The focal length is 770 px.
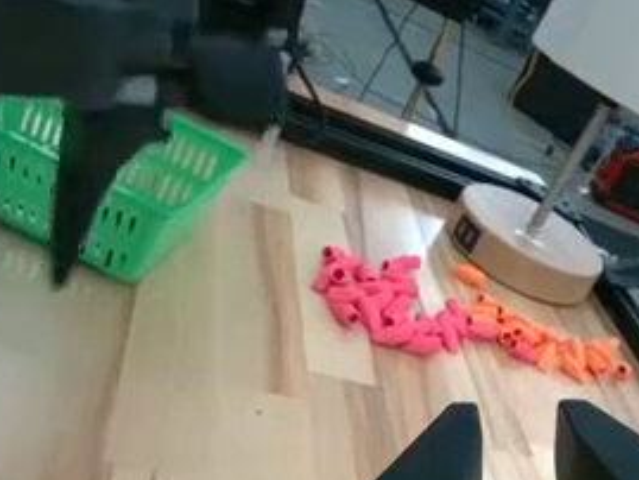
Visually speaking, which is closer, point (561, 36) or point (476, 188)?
point (561, 36)

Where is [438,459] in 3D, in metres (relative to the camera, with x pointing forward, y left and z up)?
(0.082, -0.013, -0.024)

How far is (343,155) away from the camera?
2.279ft

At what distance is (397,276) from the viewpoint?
53.1 cm

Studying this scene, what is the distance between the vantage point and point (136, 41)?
24.5 cm

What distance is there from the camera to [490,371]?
19.18 inches

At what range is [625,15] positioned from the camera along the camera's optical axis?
515mm

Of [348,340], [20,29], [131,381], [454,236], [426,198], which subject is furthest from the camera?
[426,198]

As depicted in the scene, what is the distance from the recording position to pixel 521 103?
4.094m

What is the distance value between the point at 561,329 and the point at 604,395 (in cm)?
7.5

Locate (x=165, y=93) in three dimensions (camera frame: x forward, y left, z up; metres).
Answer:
(0.295, 0.053, 0.052)

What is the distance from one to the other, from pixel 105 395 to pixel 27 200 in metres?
0.121

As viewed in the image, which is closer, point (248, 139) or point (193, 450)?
point (193, 450)

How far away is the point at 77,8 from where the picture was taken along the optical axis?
228 millimetres

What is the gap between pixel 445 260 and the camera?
60.6 cm

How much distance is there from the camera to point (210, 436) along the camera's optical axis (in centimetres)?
35.3

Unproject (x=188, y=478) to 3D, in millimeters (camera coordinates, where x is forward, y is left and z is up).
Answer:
(327, 53, -100)

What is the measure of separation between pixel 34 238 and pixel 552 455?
31.0cm

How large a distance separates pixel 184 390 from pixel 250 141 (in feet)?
1.037

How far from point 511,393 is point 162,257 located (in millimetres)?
227

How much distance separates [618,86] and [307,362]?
0.299m

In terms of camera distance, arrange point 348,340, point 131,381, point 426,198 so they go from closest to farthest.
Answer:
point 131,381, point 348,340, point 426,198

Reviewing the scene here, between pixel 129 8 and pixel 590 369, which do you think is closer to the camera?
pixel 129 8
